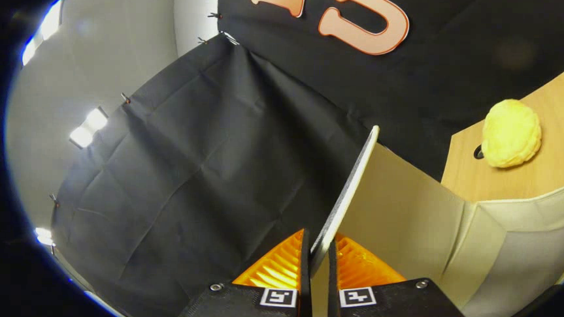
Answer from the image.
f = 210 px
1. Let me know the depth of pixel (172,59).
About 259.5 cm
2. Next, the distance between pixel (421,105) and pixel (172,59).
About 328.2 cm
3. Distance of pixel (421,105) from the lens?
About 67.1 cm
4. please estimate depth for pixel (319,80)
About 95.0 cm
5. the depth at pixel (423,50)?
About 48.5 cm
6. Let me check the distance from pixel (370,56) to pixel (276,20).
About 48.0 cm
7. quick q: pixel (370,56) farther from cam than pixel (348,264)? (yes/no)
Yes
